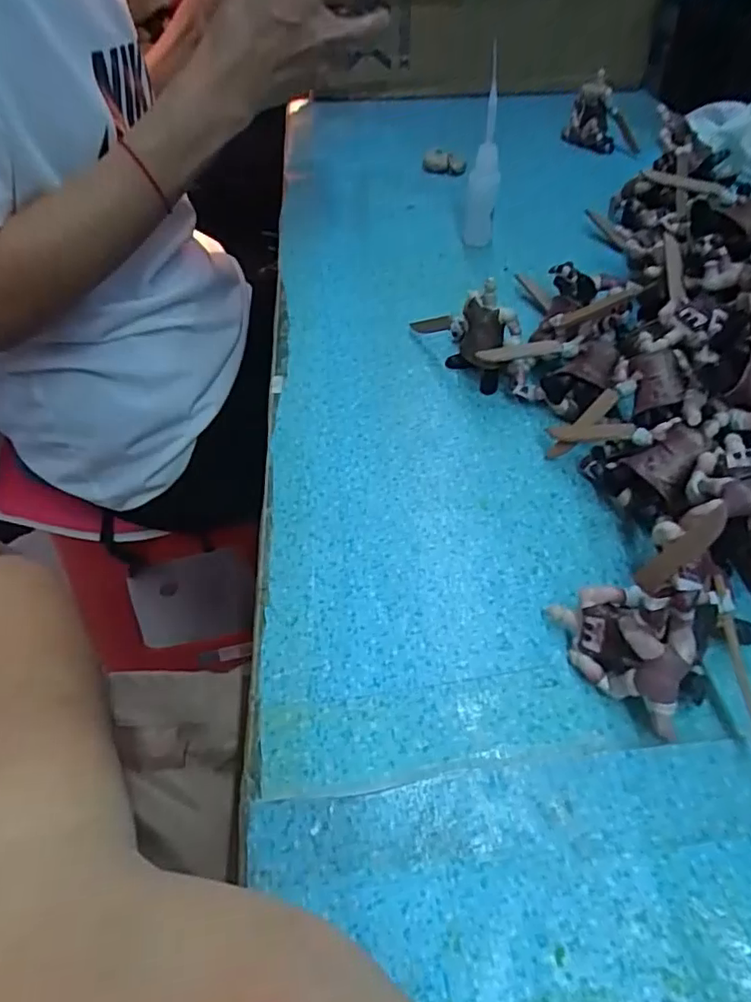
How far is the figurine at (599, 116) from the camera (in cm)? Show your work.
Endpoints: (600, 67), (600, 154)
Actual size: about 7.7 cm
Apparent size = 154 - 67 = 87 px
Focal length: about 600 px
Depth = focal length * actual size / apparent size = 600 * 7.7 / 87 = 53.1 cm
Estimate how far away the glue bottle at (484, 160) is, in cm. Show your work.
Endpoints: (497, 45), (466, 246)
Actual size: about 14.2 cm
Apparent size = sqrt((497 - 466)^2 + (246 - 45)^2) = 203 px
Depth = focal length * actual size / apparent size = 600 * 14.2 / 203 = 42.0 cm
